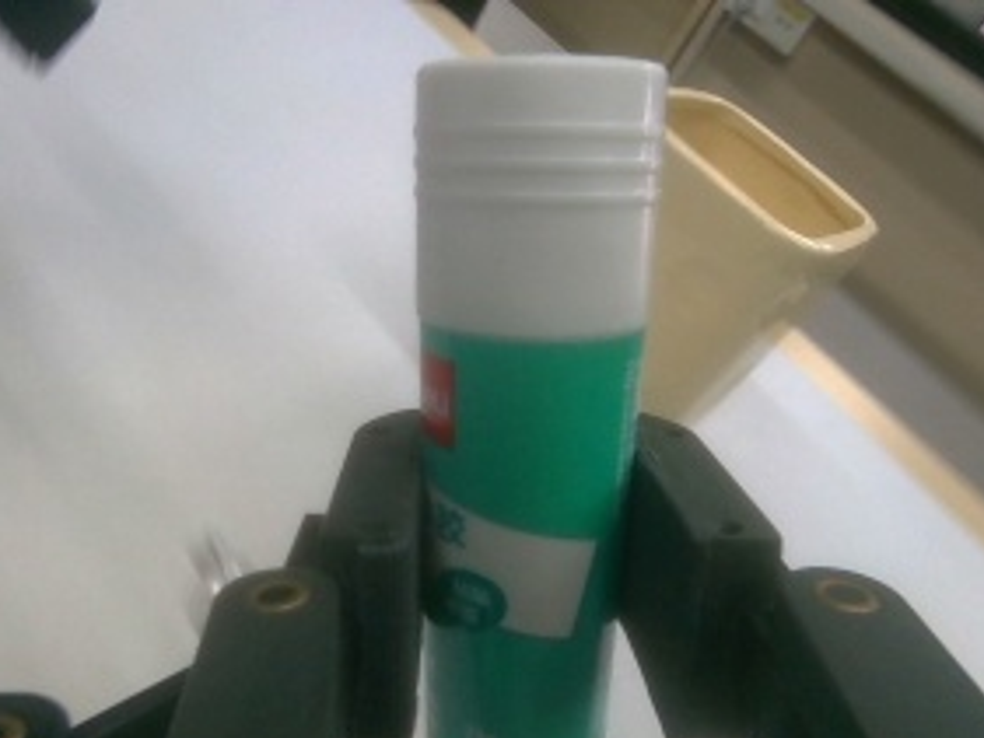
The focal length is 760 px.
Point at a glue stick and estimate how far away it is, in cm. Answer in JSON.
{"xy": [537, 127], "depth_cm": 7.2}
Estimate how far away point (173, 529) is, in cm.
20.6
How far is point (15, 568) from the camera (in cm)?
18.3
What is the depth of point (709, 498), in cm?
7.8
